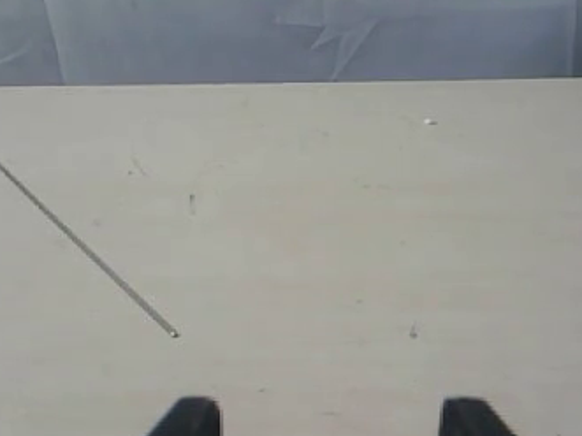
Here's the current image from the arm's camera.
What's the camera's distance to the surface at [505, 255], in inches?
approximately 18.5 in
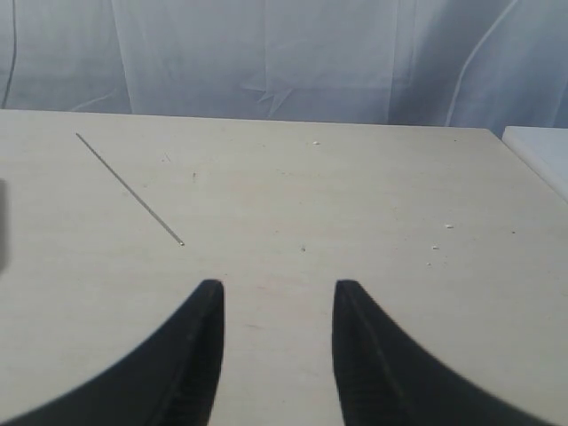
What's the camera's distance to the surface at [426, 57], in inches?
approximately 28.5 in
